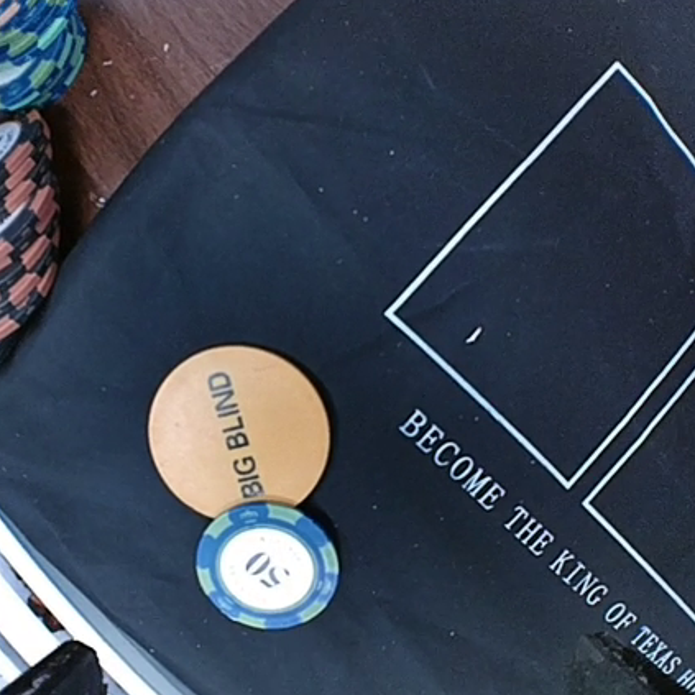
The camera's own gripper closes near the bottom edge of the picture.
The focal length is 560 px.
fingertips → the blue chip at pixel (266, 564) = 6 cm
